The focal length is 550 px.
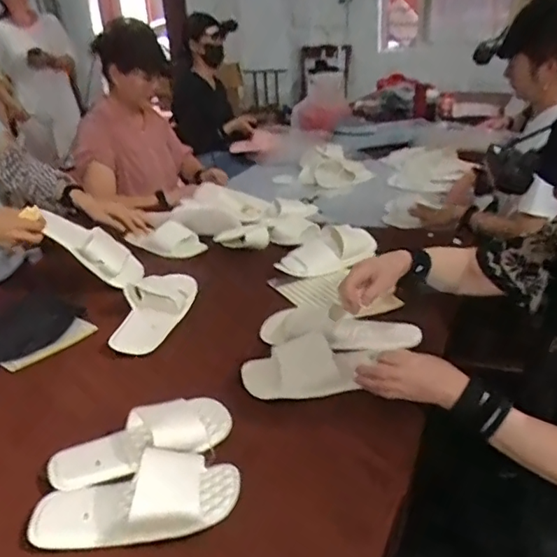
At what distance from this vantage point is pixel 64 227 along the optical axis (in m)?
1.191

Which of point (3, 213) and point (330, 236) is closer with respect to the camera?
point (3, 213)

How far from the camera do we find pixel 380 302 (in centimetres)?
107.2

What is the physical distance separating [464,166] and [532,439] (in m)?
1.611

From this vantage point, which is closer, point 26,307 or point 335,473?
point 335,473

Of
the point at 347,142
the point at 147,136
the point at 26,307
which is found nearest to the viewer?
the point at 26,307

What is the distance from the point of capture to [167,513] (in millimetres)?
609

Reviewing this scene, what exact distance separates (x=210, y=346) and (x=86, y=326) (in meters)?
0.257

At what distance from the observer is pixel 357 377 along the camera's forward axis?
0.831 meters

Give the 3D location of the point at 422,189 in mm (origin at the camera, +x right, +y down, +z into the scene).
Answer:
(555, -341, 2130)

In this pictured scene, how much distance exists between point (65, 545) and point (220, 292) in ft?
1.972

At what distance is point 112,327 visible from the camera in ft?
3.366

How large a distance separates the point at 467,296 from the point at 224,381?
1.602 ft

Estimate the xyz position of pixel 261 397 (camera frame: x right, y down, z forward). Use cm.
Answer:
(-2.5, 17.6, 82.0)

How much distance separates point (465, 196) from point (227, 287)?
109.5cm

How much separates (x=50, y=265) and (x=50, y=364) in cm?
29.6

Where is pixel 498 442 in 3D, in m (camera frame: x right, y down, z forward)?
(0.298, 0.222, 0.747)

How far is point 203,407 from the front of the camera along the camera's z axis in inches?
30.19

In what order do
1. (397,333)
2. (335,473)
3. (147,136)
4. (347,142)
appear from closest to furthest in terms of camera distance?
(335,473)
(397,333)
(147,136)
(347,142)

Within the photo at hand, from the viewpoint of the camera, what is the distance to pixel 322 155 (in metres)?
2.343

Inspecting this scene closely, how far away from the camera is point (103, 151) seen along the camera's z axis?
1.979 meters

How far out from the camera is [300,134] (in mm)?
2572

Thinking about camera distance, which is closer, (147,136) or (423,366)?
(423,366)
